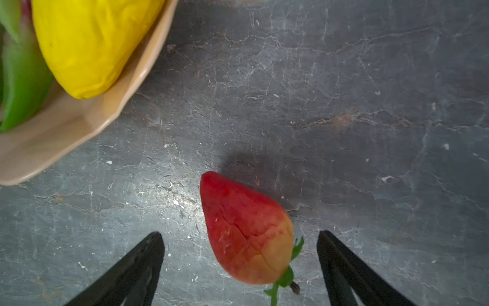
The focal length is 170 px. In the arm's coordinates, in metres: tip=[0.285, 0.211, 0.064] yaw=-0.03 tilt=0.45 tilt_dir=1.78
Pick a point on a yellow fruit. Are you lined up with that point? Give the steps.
Yellow fruit: pixel (90, 33)
Where the gripper would land: (238, 244)
Gap right in the image: about -0.074 m
Gap up in the image: about 0.104 m
Image right, in the arm's axes = (cos(yaw), sin(yaw)) = (cos(-0.03), sin(-0.03)) = (1.000, -0.030)
Image up, in the arm's axes = (-sin(yaw), cos(yaw)) = (0.030, 1.000)
Move = gap right * image right + gap up * image up = -0.074 * (1.000, -0.030) + 0.104 * (0.030, 1.000) = (-0.071, 0.106) m
Goal = tip + move = (0.285, 0.211) + (-0.071, 0.106) = (0.214, 0.317) m
Length of the move = sqrt((-0.071)^2 + 0.106^2) = 0.128 m
Lined up (within 0.02 m)? 0.128 >= 0.02, so no
